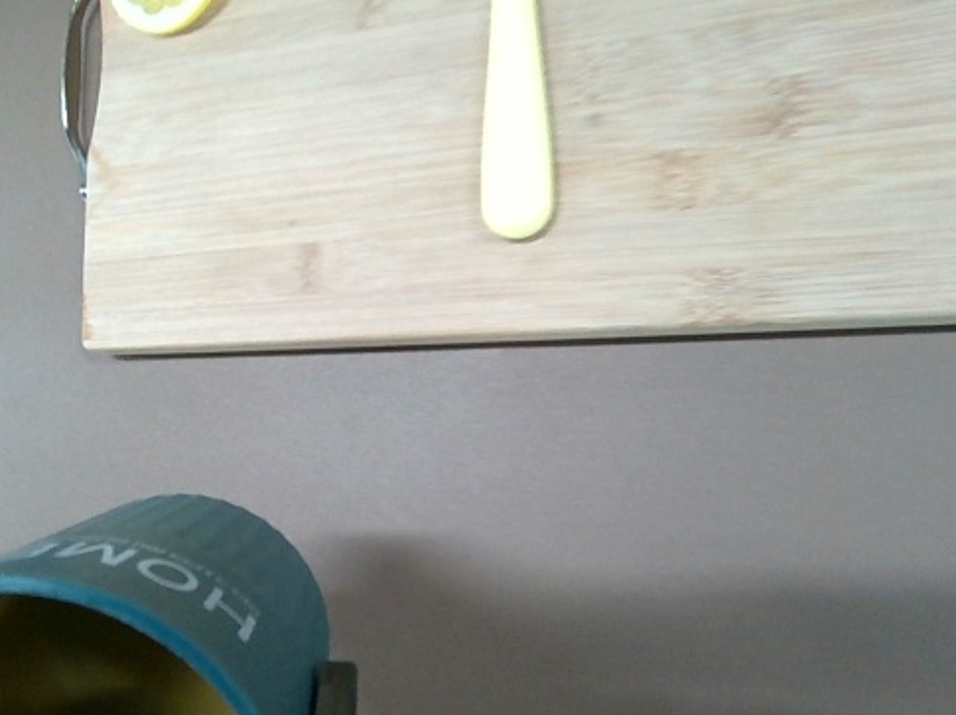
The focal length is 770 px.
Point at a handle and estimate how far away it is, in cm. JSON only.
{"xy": [517, 170], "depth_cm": 24.6}
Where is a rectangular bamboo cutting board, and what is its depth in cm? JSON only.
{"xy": [771, 123], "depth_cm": 23.0}
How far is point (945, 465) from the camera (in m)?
0.222
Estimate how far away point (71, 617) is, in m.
0.181
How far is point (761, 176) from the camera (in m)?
0.230
